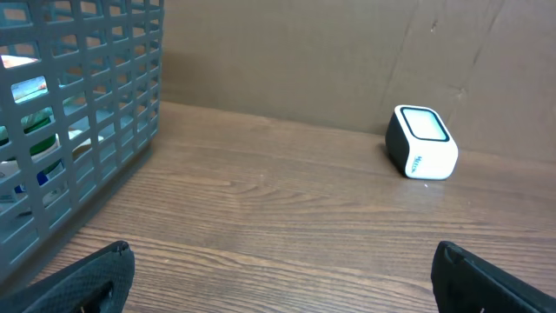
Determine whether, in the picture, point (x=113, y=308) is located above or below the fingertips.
Below.

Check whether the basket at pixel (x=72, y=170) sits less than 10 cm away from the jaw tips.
Nope.

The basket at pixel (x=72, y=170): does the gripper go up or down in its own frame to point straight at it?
Down.

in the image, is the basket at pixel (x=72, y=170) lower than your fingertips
Nope.

